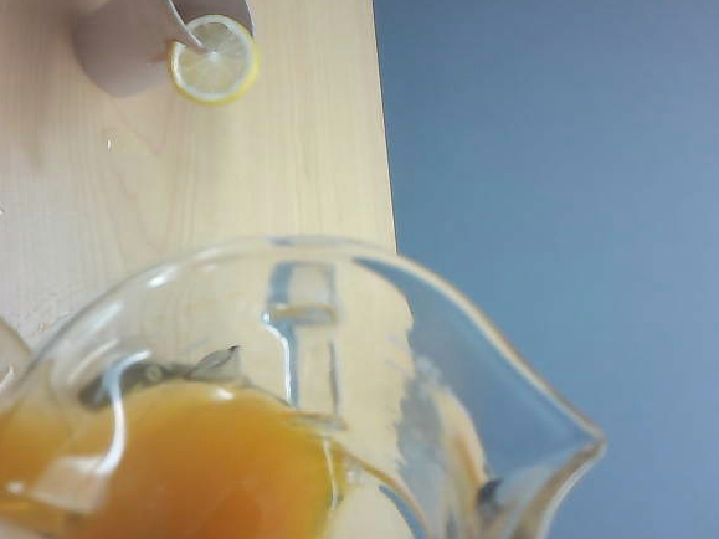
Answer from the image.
Q1. what is distance between the point at (470, 195) and the point at (219, 206)
Give it in centimetres. A rough figure will do. Return JSON.
A1. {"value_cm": 35}

Q2. Could you figure out which of the point at (219, 206) and the point at (58, 132) is farther away? Return JSON.
A2. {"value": "point at (219, 206)"}

Q3. Which has the larger depth value, the point at (184, 93) or the point at (667, 173)? Return JSON.
A3. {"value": "point at (667, 173)"}

